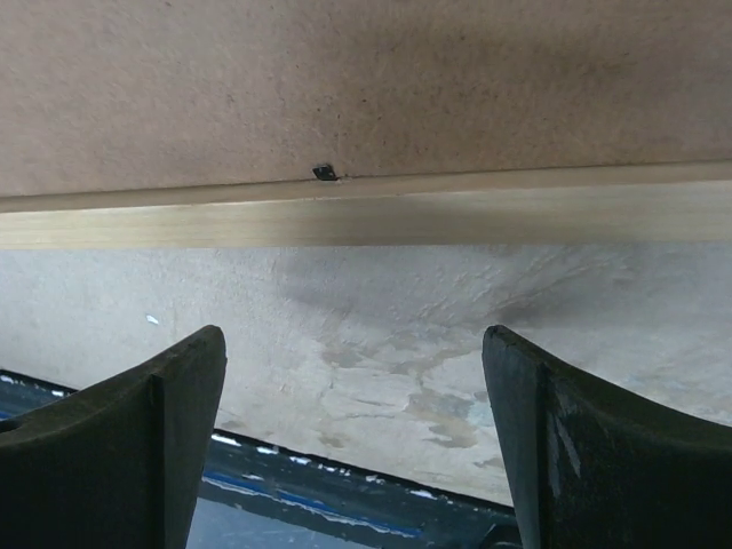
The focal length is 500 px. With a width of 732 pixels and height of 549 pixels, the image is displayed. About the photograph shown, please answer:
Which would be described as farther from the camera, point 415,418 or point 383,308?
point 415,418

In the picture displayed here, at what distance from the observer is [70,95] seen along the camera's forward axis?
12.6cm

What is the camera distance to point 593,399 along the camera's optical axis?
0.088 metres

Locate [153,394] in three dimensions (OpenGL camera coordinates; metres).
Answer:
(-0.042, -0.023, -0.096)

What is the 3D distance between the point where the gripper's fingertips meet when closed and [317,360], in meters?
0.052

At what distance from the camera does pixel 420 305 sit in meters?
0.157

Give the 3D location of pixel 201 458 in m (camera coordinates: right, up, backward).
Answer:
(-0.043, -0.048, -0.127)

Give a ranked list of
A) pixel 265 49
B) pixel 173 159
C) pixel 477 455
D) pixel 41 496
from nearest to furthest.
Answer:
pixel 41 496
pixel 265 49
pixel 173 159
pixel 477 455

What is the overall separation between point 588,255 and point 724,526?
81mm

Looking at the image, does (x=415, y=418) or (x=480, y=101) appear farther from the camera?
(x=415, y=418)

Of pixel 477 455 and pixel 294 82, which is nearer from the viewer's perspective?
pixel 294 82

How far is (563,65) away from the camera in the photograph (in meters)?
0.095

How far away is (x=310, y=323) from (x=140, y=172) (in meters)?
0.075

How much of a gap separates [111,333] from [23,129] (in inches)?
4.19

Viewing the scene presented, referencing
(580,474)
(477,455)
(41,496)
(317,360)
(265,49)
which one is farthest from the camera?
(477,455)

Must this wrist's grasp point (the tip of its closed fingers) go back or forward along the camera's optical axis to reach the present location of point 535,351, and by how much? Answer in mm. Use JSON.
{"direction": "back", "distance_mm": 34}

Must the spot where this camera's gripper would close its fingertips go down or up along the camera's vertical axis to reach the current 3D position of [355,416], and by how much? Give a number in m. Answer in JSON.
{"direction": "down", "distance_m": 0.047}

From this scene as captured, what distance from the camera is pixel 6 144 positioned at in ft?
0.472

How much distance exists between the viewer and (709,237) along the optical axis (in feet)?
0.378

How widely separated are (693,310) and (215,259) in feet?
0.464

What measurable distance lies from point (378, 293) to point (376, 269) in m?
0.011

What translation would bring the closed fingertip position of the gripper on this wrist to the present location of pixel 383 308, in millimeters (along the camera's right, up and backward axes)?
(9, 7, -13)

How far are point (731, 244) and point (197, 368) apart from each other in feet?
0.427

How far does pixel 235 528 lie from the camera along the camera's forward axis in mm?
399

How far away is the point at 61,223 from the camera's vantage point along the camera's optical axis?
0.156m

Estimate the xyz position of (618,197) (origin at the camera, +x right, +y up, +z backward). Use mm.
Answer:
(57, 17, -112)

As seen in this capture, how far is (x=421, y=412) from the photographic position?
0.684 feet
